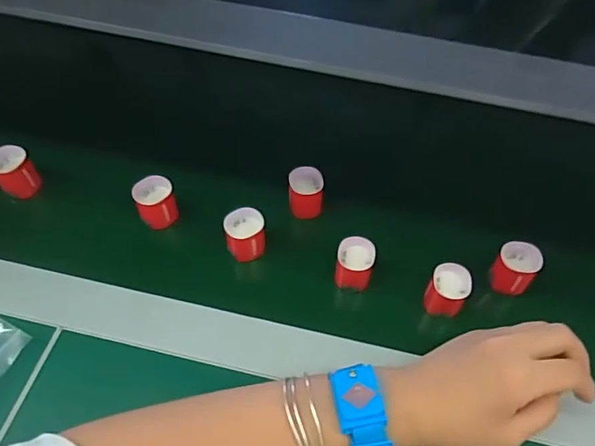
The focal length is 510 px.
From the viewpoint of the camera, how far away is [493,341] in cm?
29.0

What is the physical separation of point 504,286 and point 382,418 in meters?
0.167

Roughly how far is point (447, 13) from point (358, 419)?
0.911 meters

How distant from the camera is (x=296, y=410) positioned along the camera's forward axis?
291 mm

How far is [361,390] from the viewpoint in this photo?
0.955 feet

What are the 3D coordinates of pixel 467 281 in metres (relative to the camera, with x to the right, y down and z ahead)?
(0.128, 0.044, 0.375)

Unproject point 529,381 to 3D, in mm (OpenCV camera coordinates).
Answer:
(130, 89, 276)

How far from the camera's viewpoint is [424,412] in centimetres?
28.9

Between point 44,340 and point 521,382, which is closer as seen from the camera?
point 521,382

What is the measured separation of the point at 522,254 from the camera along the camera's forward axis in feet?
1.286

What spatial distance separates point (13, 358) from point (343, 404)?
0.734ft

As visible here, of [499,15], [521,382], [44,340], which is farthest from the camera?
[499,15]

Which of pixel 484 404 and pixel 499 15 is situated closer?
pixel 484 404

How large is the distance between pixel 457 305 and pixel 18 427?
31.4cm

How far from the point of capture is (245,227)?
40.1 centimetres

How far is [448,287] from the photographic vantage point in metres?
0.377

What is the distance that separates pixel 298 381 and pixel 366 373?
1.63 inches

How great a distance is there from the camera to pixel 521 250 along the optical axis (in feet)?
1.282

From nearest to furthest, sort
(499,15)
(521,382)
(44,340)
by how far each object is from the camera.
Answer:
1. (521,382)
2. (44,340)
3. (499,15)

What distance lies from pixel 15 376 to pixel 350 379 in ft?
0.738

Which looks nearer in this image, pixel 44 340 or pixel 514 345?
pixel 514 345

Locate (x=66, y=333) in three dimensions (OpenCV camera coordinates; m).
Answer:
(-0.165, 0.079, 0.372)

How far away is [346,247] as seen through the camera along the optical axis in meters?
0.392
